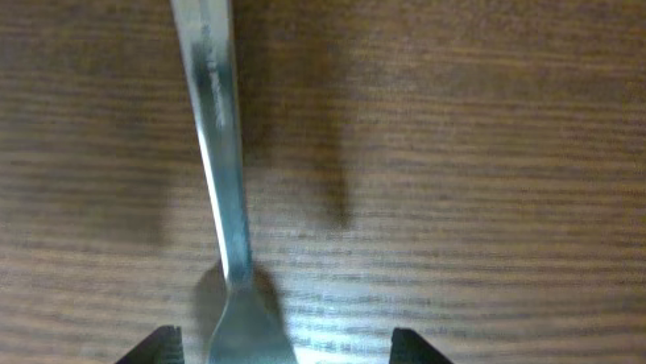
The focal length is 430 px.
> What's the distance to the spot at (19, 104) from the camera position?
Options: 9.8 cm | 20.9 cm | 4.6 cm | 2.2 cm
9.8 cm
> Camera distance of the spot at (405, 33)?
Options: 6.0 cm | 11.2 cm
11.2 cm
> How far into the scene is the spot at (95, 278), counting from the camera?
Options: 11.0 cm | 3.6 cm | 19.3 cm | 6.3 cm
11.0 cm
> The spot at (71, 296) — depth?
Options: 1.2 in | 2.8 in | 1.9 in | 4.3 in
4.3 in
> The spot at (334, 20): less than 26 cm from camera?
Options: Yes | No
Yes
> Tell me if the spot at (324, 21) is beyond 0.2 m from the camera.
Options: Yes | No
No
